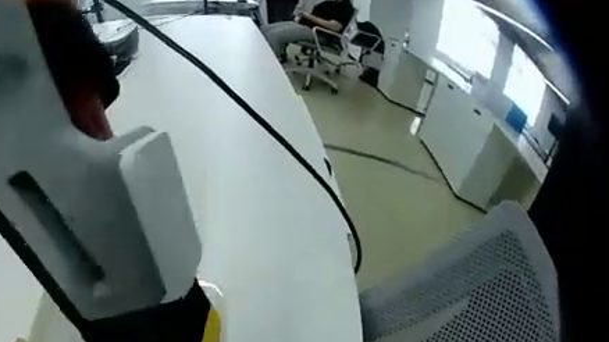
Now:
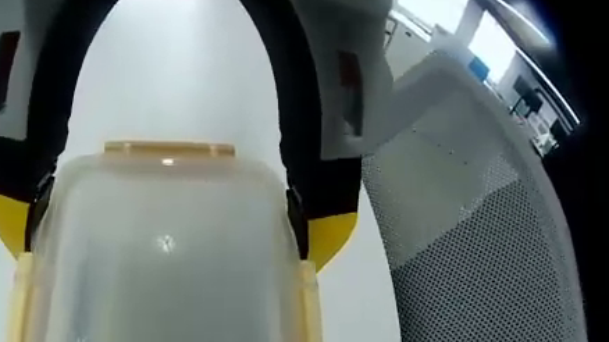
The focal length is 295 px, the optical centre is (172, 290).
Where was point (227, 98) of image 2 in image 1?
[224, 271]
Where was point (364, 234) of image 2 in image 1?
out of view
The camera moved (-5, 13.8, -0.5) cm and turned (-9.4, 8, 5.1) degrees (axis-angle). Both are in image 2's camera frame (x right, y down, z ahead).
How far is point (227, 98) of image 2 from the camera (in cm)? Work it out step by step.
Same point in image 1: (224, 271)
Lens distortion: too large to triangulate
Estimated depth ≈ 25.2 cm
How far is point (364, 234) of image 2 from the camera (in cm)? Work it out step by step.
Same point in image 1: out of view, so can't triangulate
Estimated depth ≈ 20.0 cm
